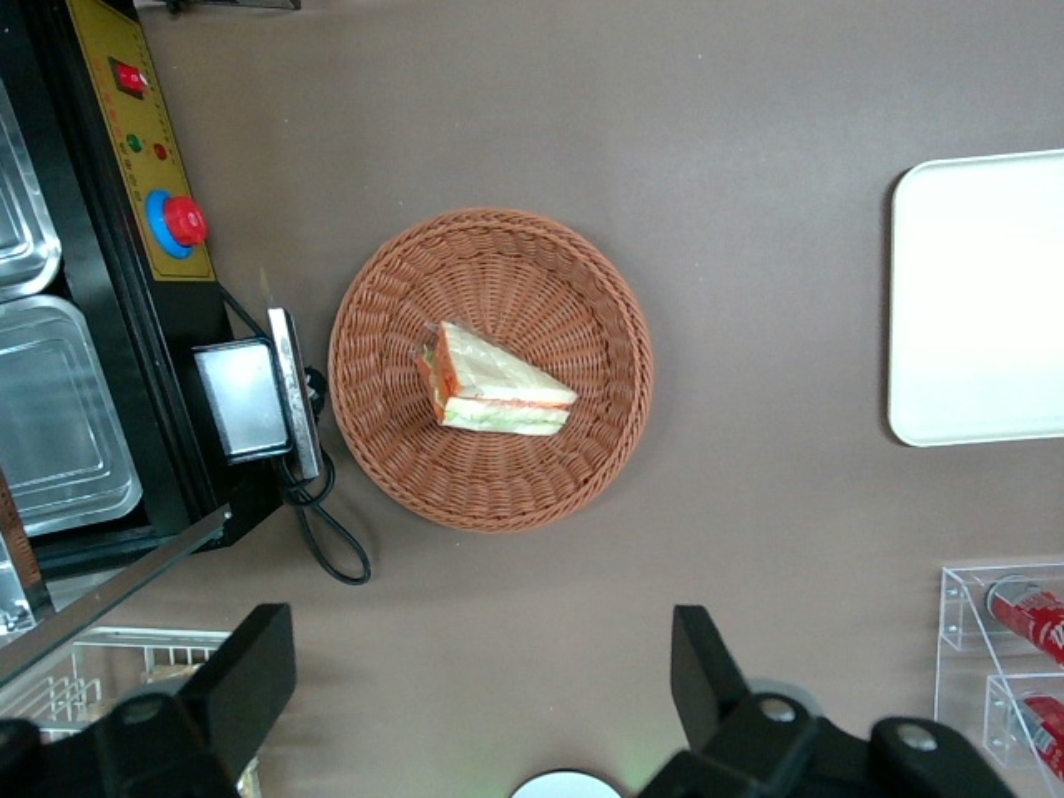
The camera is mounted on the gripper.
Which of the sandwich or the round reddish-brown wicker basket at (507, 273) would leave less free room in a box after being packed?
the round reddish-brown wicker basket
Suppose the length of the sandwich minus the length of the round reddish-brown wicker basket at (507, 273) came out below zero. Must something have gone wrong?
no
